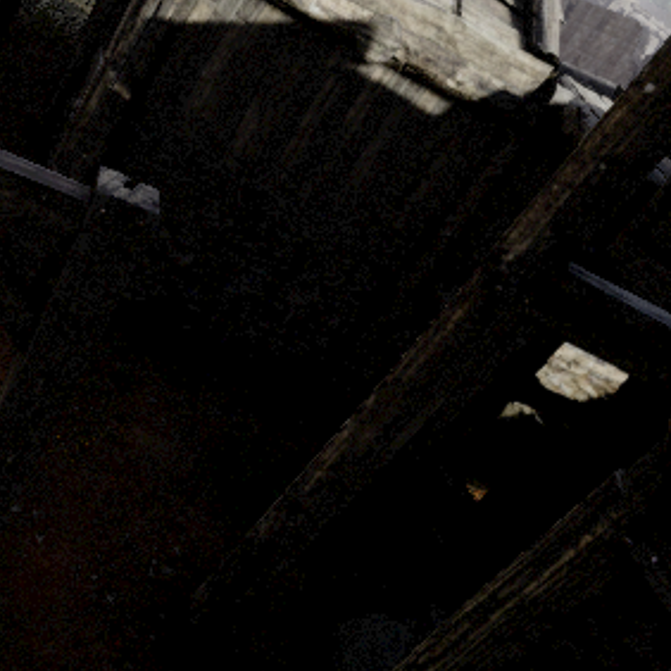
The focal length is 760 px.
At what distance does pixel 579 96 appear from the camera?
10315mm

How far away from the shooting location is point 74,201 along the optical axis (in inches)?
119

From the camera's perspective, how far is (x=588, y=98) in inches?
408

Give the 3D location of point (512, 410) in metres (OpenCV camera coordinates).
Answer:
(2.71, 1.21, 13.20)

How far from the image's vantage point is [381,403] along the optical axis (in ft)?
19.1

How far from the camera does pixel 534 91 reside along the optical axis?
10703mm

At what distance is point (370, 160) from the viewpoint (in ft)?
34.7

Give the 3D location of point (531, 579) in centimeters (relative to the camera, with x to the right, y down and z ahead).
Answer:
(84, 109, 367)

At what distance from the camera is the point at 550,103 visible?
10128 millimetres

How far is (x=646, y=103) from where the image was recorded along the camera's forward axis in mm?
4815

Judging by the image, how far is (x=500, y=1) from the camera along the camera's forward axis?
10.9 m

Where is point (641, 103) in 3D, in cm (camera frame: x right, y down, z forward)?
(167, -132, 483)
